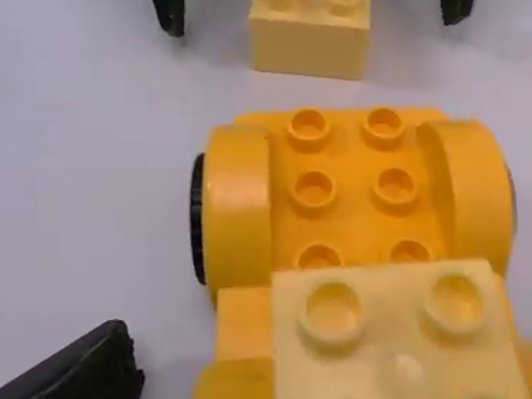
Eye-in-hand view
If you faced the camera, which of your ears, right or left, would be nearer to the orange-yellow chassis @ (358, 179)? Format: JSON
=> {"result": "left"}
Moving straight at a fixed speed, which of the pale yellow studded block @ (401, 365) or the orange-yellow chassis @ (358, 179) would take the camera more seconds to touch? Format: JSON
=> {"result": "the orange-yellow chassis"}
Would the orange-yellow chassis @ (358, 179) be on the left or right hand side of a person facing the camera head-on? Format: JSON
=> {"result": "left"}
